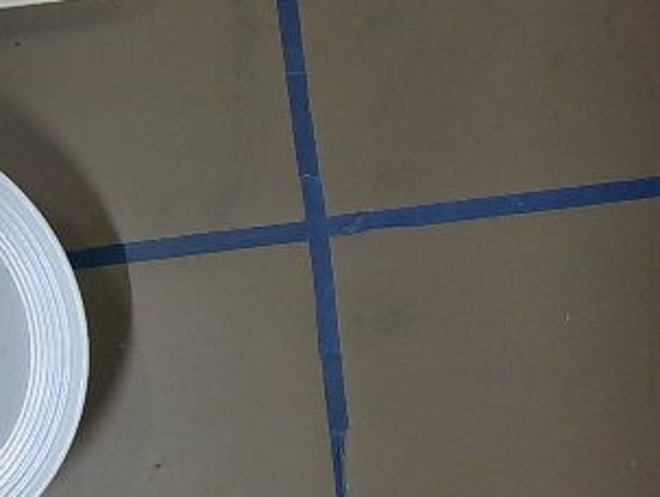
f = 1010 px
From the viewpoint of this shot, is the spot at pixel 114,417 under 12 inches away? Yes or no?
no
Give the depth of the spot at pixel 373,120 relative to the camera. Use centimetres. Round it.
Around 49 centimetres.
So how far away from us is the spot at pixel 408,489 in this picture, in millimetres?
Close to 515 millimetres.
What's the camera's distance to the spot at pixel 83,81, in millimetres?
That's 484 millimetres.
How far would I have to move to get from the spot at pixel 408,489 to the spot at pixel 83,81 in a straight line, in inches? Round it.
I get 10 inches.
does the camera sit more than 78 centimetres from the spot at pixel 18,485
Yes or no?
no
